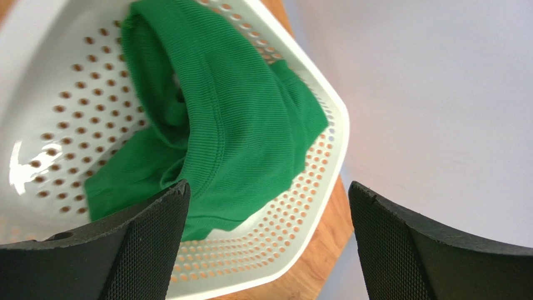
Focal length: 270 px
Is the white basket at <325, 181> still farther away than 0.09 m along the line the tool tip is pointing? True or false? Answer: True.
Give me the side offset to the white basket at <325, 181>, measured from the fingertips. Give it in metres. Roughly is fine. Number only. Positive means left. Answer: -0.08
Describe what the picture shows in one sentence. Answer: A green cloth lies crumpled in a white basket with small holes, seen from above between two dark gripper fingers.
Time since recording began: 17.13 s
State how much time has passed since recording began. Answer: 17.13 seconds
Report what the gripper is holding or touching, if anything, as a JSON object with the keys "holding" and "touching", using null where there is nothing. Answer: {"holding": null, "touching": null}
